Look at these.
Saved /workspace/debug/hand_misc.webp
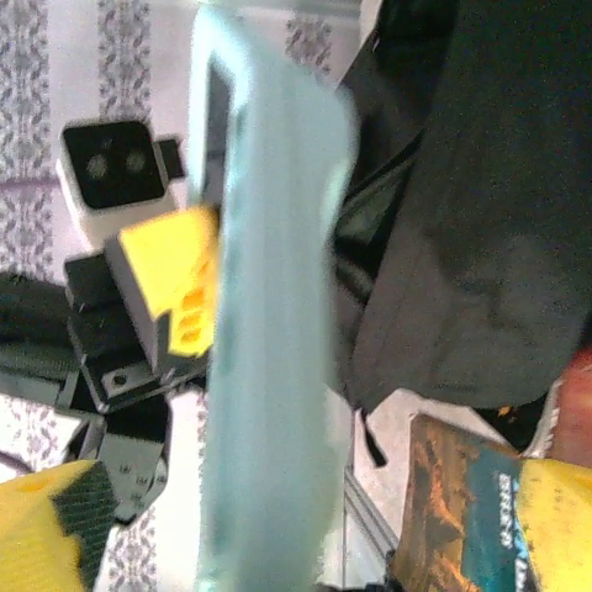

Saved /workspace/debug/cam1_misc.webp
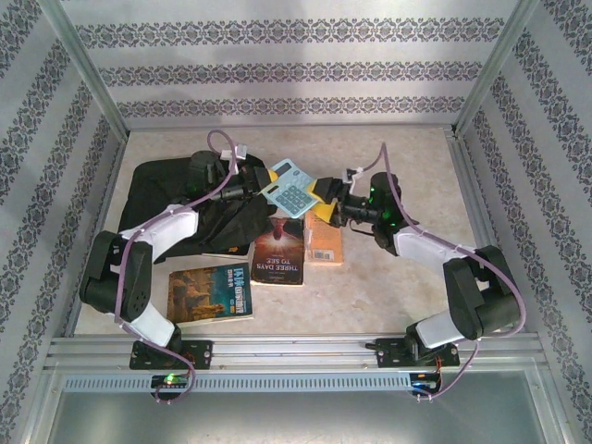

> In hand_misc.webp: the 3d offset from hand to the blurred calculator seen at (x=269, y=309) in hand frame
0.008 m to the left, then 0.036 m up, then 0.003 m forward
